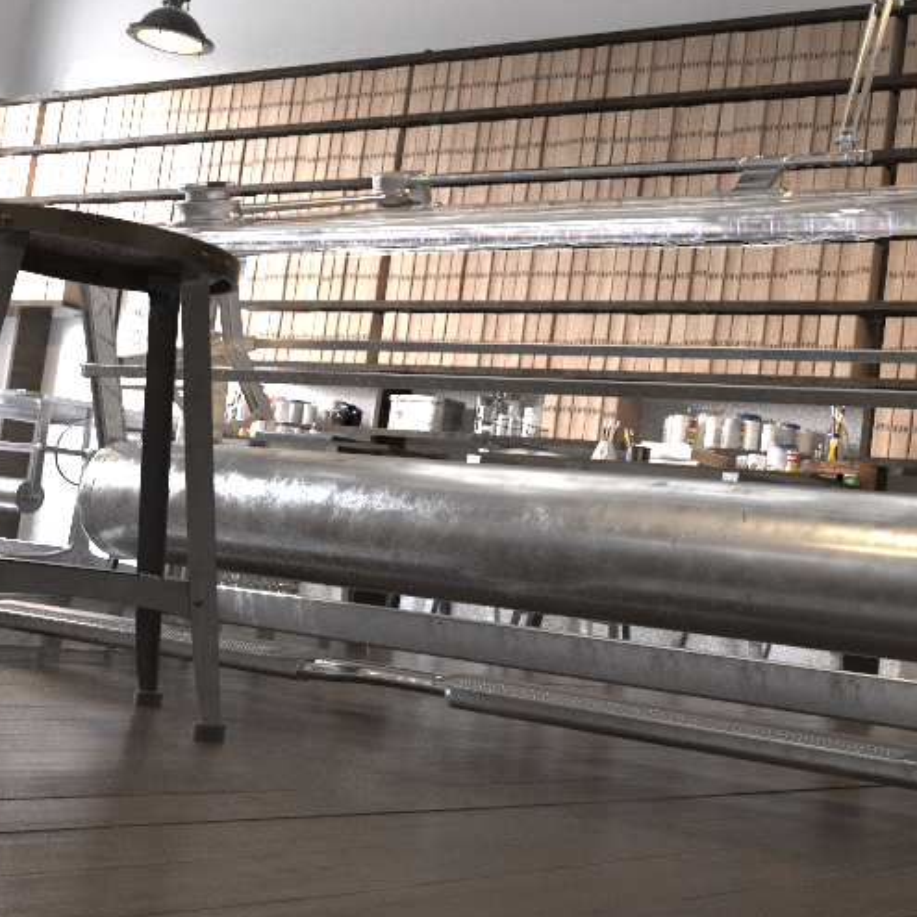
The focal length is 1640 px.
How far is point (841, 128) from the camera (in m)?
5.966
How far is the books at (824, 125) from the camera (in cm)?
604.5
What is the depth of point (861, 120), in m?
5.931
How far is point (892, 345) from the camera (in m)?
5.736
